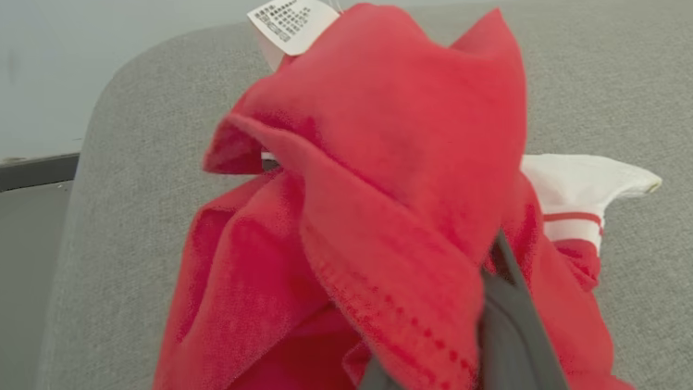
From the lens, the point at x=102, y=1 is about 0.58 m away.
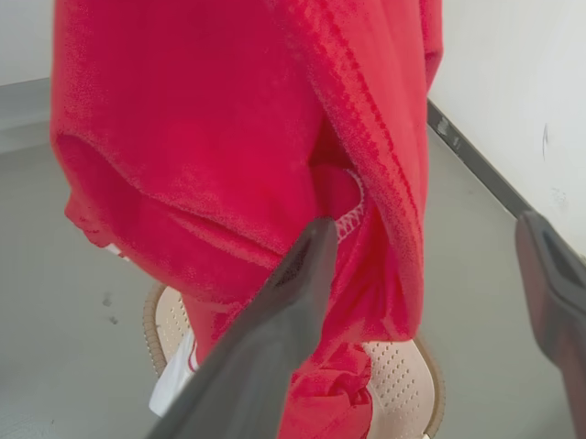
From the lens, the basket at pixel x=402, y=383 is about 0.52 m away.
